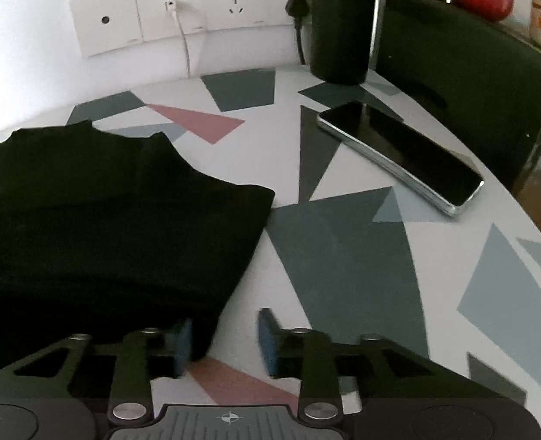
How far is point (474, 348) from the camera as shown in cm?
16.7

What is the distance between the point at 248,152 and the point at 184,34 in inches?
8.99

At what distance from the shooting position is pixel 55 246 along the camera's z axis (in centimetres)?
17.8

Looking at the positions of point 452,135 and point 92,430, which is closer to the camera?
point 92,430

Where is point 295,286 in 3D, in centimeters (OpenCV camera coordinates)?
(1.6, 4.0, 19.7)

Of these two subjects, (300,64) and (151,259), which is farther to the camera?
(300,64)

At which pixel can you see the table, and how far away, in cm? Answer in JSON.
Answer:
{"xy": [349, 248], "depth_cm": 21.9}

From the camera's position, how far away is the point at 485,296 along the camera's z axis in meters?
0.193

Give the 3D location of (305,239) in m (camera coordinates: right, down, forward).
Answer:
(0.024, 0.013, 0.223)

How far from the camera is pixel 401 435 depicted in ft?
0.153

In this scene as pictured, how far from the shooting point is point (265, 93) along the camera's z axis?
374 millimetres

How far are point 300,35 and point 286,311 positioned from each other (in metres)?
0.403

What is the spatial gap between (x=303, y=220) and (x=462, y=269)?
12.7 cm

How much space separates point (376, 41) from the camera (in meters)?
0.444

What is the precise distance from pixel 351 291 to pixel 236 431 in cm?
15.7

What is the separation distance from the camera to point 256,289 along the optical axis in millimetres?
192

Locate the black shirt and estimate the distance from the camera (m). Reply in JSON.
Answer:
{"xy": [80, 213], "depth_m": 0.203}

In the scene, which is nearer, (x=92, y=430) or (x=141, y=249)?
(x=92, y=430)

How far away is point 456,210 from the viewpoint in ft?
0.768
